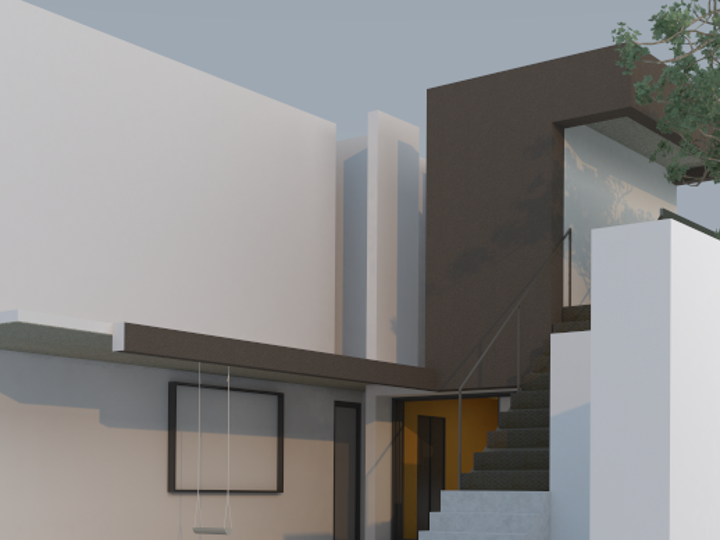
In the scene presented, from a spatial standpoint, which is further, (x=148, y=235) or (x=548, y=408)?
(x=148, y=235)

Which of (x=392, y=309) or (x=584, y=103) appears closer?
(x=584, y=103)

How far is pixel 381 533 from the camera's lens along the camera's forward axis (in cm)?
1586

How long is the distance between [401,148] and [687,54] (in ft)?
21.2

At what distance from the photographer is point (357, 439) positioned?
17.1 m

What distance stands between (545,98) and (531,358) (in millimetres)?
3022

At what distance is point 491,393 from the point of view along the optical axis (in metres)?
15.4

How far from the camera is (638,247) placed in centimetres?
710

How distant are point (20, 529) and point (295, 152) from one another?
6.51 metres

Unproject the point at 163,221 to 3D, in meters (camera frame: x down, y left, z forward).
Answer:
(-0.54, 2.28, 14.48)

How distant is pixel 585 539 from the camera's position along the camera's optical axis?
446 inches

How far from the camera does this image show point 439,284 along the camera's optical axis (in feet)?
50.4

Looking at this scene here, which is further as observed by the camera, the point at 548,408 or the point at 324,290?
the point at 324,290

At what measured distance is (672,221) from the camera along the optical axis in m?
7.02

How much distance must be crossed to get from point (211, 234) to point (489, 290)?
135 inches

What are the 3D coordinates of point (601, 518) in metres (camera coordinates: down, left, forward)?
(1.42, -1.39, 6.96)

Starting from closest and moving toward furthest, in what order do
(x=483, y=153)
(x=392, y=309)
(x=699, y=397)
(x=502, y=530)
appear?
(x=699, y=397)
(x=502, y=530)
(x=483, y=153)
(x=392, y=309)

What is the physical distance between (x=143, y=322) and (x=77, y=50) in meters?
2.98

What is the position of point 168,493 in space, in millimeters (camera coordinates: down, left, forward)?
(2563, 2221, 14018)

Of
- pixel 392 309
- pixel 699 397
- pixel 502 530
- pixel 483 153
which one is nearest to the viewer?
pixel 699 397

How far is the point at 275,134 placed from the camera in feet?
53.5

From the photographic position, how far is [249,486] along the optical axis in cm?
1510

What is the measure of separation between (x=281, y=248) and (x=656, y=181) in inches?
204
